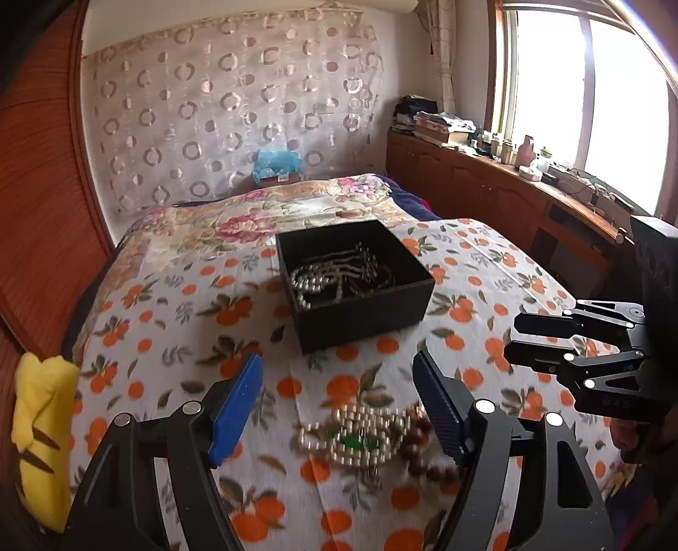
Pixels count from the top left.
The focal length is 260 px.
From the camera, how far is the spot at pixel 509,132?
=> 141.5 cm
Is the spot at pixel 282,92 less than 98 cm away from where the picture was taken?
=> no
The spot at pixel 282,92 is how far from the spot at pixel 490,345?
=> 203.8 cm
